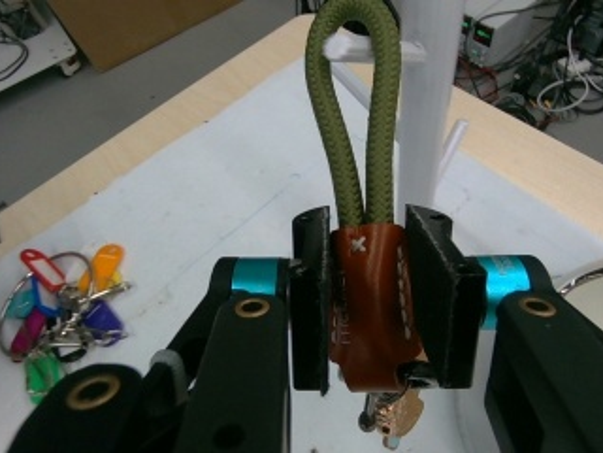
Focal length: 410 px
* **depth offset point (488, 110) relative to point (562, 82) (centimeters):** -78.7
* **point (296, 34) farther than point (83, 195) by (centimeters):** 8.6
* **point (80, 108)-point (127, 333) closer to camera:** point (127, 333)
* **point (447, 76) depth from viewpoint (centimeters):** 15.1
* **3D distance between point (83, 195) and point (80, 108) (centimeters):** 138.7
